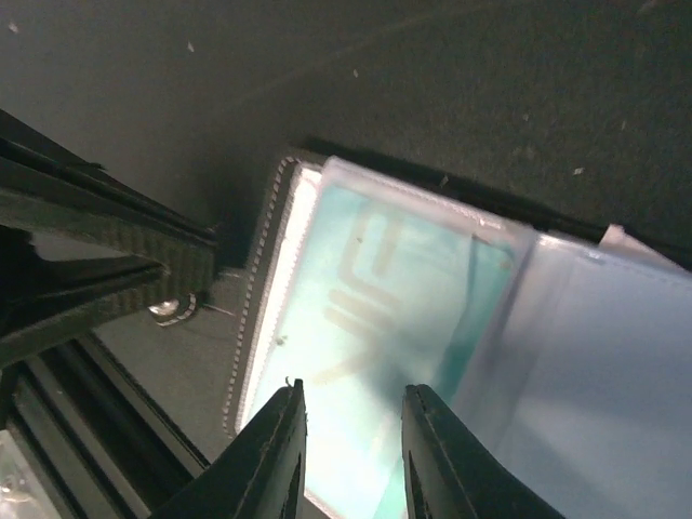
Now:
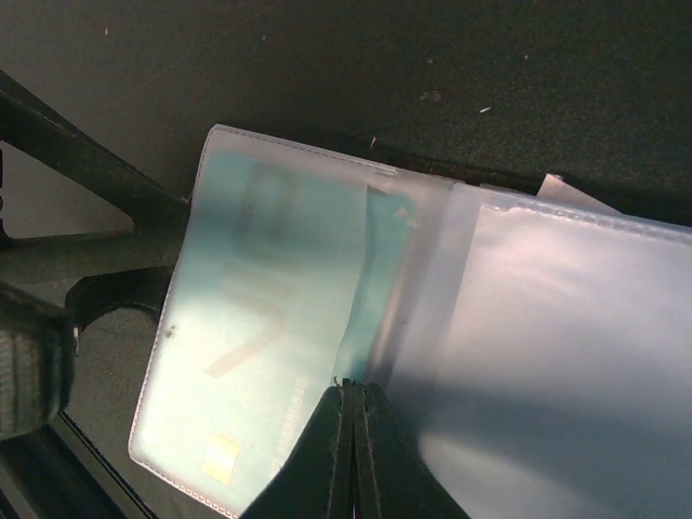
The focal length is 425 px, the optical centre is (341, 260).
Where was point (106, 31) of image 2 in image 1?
[190, 47]
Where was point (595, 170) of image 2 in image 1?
[683, 239]
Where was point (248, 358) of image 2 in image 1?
[341, 376]
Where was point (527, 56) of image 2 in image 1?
[624, 124]
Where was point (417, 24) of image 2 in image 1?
[515, 79]
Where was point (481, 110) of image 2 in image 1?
[574, 171]
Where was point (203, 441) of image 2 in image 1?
hidden
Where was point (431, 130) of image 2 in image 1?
[523, 183]
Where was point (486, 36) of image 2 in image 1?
[584, 99]
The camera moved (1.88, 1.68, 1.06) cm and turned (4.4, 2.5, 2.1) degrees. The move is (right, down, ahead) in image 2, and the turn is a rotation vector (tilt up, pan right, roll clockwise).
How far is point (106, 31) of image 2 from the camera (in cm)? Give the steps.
Match in image 1: (190, 47)
Lens distortion: small
Corrected for the turn = (190, 47) rotated by (-4.4, -2.5, -2.1) degrees = (167, 89)
Parallax in x = 167 − 106 = 61 px
Pixels from centre = 167 − 341 = -174 px
Depth = (focal length × move right − pixels from centre × move ahead) / parallax = (425 × 1.88 − (-174) × 1.06) / 61 = (799 − (-184.44)) / 61 = 983.44 / 61 = 16.1 cm
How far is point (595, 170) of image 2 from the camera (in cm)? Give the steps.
Match in image 1: (683, 239)
Lens distortion: small
Corrected for the turn = (683, 239) rotated by (-4.4, -2.5, -2.1) degrees = (652, 260)
Parallax in y = 260 − 170 = 90 px
Pixels from centre = 260 − 260 = 0 px
Depth = (focal length × move down − pixels from centre × move ahead) / parallax = (425 × 1.68 − 0 × 1.06) / 90 = (714 − 0) / 90 = 714 / 90 = 7.9 cm
